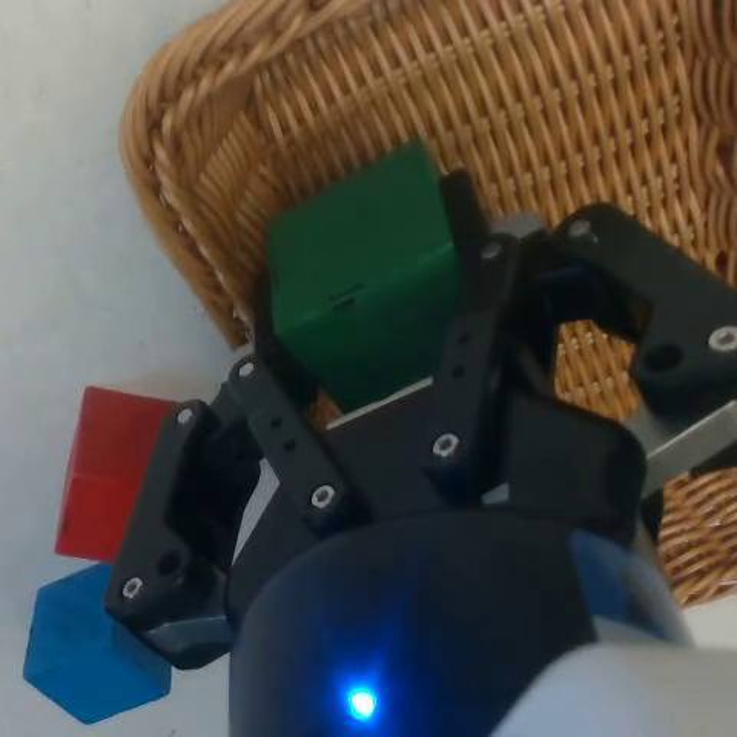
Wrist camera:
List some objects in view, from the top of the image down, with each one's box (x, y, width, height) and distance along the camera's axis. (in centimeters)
- brown wicker basket: [121, 0, 616, 603], 29.5 cm
- red block: [55, 387, 120, 176], 36.5 cm
- blue cube: [23, 565, 149, 160], 41.9 cm

